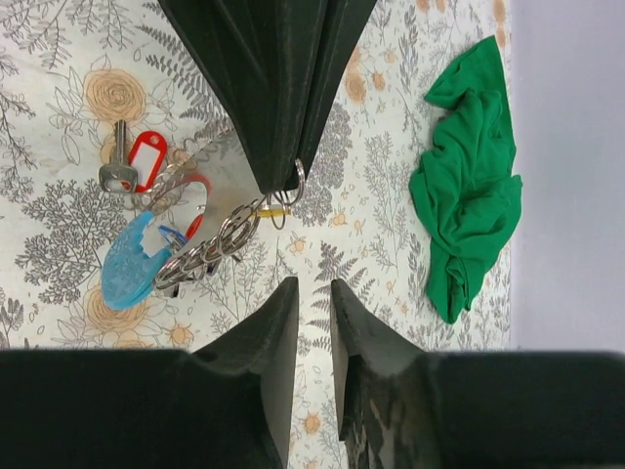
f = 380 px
To centre the green cloth @ column 465, row 190 by extending the frame, which side should I extend, right or left? Answer in JSON.
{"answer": "right"}

Would pushing the red tag @ column 148, row 151 toward the gripper mean moving it rightward in the camera's view? Answer in JSON.
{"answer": "yes"}

